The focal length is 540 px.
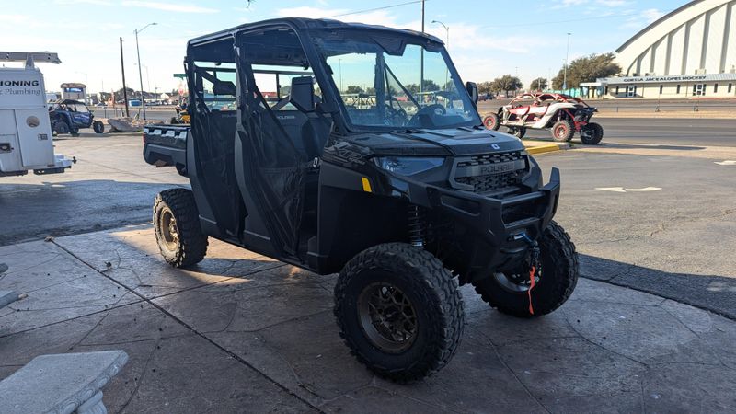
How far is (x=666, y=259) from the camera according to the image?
19.7 ft

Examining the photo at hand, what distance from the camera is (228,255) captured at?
645 cm

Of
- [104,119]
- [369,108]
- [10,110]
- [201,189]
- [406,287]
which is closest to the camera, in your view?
[406,287]

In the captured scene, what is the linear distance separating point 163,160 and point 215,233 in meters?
1.52

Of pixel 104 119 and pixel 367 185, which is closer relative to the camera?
pixel 367 185

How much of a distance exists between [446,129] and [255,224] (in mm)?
1826

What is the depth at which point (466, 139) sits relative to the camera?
3719 mm

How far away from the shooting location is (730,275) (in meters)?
5.48

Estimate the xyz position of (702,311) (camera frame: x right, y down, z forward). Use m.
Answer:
(2.86, 0.89, 4.64)

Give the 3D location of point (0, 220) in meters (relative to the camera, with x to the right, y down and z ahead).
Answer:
(-5.67, 0.21, 8.40)

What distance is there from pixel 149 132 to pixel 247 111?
2.55m

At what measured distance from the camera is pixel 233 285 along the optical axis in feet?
17.7

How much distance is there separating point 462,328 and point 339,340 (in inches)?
46.3

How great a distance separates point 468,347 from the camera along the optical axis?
407 cm

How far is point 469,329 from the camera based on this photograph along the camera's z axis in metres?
4.39

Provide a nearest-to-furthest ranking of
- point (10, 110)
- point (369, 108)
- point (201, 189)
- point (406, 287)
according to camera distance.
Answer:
point (406, 287) < point (369, 108) < point (201, 189) < point (10, 110)

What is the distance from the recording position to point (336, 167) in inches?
143

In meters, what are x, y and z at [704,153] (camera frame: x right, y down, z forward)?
(9.63, -1.54, 15.58)

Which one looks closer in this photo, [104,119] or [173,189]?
[173,189]

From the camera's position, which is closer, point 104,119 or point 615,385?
point 615,385

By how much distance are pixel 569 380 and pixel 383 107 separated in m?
2.32

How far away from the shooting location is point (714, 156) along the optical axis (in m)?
14.8

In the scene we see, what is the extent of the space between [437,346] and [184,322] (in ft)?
7.47
